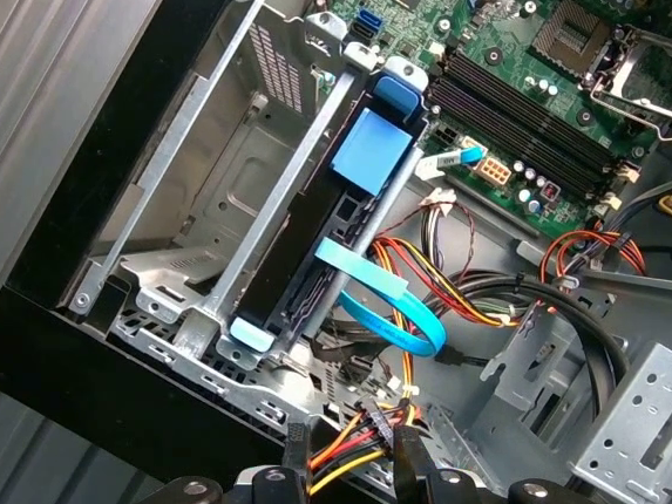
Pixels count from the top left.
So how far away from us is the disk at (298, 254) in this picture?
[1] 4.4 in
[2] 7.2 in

2

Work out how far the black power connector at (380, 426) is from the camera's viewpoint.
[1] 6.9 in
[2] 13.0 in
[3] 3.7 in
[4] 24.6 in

1

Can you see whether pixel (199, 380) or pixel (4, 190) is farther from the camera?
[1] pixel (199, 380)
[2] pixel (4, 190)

2

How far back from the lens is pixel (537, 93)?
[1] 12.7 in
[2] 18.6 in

1

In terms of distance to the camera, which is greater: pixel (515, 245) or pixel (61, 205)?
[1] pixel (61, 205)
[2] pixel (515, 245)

2

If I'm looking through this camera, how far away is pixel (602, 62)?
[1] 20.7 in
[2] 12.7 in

2

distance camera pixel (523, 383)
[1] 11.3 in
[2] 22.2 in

1

